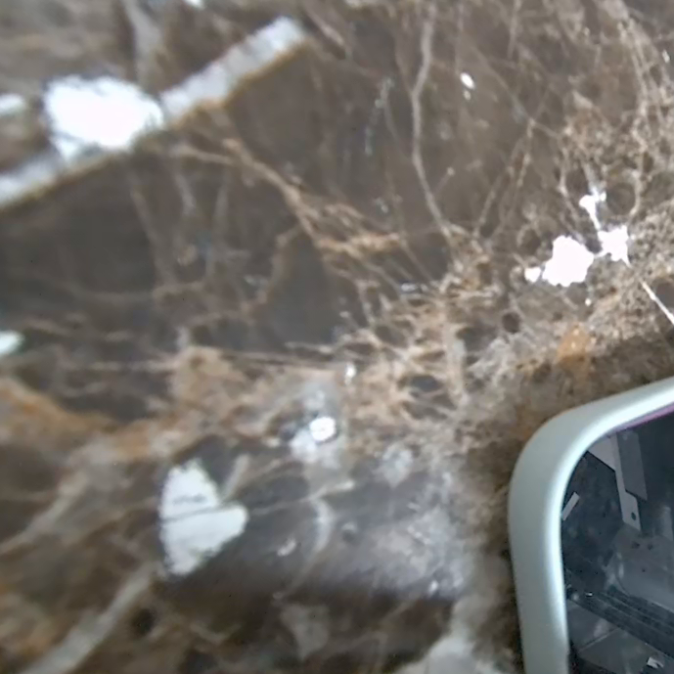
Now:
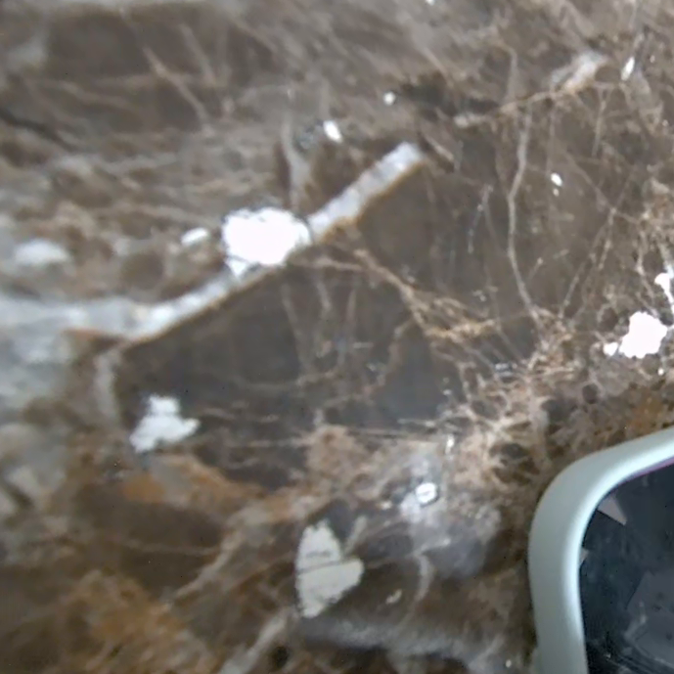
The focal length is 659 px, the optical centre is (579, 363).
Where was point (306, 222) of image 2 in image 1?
[158, 100]
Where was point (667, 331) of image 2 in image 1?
[594, 258]
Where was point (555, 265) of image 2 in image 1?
[468, 177]
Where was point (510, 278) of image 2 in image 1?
[416, 187]
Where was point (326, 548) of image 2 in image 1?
[198, 492]
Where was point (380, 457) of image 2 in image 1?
[263, 386]
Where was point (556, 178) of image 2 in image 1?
[466, 79]
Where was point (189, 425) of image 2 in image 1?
[7, 340]
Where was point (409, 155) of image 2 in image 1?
[289, 32]
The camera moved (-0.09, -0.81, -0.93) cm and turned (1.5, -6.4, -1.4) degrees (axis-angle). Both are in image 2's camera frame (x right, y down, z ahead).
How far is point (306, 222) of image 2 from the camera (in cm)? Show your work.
Match in image 1: (158, 100)
Lens distortion: small, but non-square pixels can throw off triangulation
Depth ≈ 8.3 cm
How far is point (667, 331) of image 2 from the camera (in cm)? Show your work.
Match in image 1: (594, 258)
Lens distortion: small, but non-square pixels can throw off triangulation
Depth ≈ 12.2 cm
